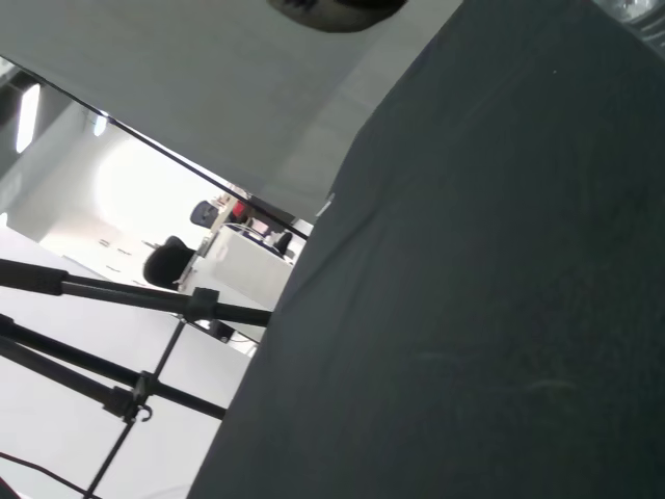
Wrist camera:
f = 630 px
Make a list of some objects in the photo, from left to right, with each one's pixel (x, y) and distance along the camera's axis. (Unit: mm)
- black tripod: [18, 343], 906 mm
- black office chair: [165, 265], 3418 mm
- black office chair: [205, 214], 6904 mm
- white desk: [244, 273], 2670 mm
- black office chair: [282, 245], 3305 mm

